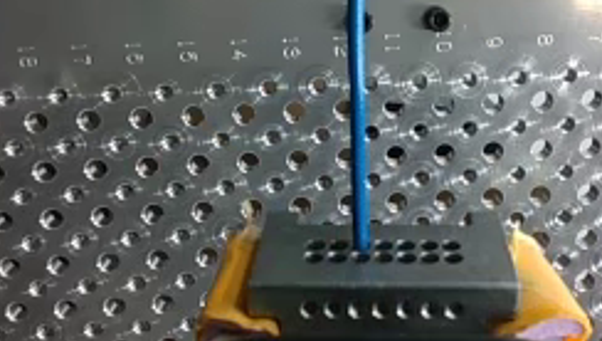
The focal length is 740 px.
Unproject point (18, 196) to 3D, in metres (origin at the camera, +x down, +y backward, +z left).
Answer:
(0.010, -0.313, 0.113)

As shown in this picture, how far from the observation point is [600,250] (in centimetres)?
30.8

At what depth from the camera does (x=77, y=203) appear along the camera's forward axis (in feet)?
1.021

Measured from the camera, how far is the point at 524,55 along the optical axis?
28.6cm

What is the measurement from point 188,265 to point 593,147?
0.176 meters

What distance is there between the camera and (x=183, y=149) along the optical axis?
0.303 m

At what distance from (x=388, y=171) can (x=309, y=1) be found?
7.5 cm

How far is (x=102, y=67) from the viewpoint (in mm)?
295

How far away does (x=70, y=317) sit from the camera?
1.070 feet

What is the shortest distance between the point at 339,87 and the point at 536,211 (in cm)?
9.8

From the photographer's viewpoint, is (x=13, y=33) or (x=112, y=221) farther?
(x=112, y=221)

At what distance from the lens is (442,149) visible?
0.303 meters

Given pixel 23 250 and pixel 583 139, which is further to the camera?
pixel 23 250

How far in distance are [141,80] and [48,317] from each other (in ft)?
0.362

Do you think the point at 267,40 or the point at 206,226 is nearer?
the point at 267,40

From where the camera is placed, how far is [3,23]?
291 millimetres

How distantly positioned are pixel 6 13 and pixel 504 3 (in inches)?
7.43

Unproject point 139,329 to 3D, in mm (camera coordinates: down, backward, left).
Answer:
(68, -329, 68)

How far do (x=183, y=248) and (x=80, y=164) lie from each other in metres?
0.053

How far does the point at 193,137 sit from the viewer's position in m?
0.301

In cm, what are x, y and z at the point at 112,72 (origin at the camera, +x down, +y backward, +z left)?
(-3.8, -29.5, 7.2)
